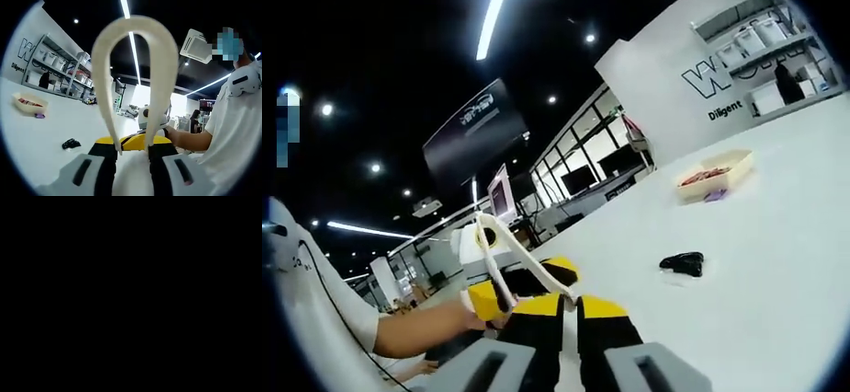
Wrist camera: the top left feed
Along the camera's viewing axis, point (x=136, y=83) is 531.7 centimetres out.
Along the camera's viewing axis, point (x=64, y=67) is 212.3 centimetres out.
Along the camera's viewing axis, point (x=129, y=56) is 330.4 centimetres out.
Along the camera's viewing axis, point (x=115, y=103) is 132.7 centimetres out.
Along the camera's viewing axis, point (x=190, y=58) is 233.9 centimetres out.
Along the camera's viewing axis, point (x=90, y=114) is 58.1 centimetres out.
